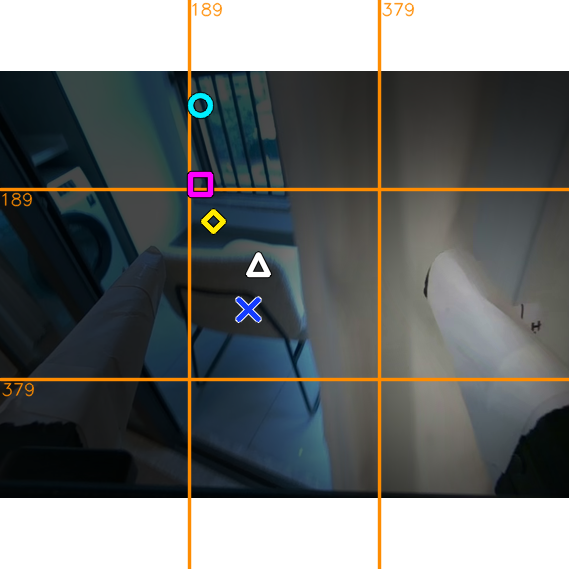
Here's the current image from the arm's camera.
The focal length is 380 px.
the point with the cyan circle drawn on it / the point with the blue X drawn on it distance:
6 ft.
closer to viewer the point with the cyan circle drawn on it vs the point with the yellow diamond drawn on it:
The point with the cyan circle drawn on it.
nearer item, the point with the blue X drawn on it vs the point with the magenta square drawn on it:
The point with the blue X drawn on it.
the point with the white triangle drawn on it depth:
4 ft.
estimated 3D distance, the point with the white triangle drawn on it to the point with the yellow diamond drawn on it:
6 ft.
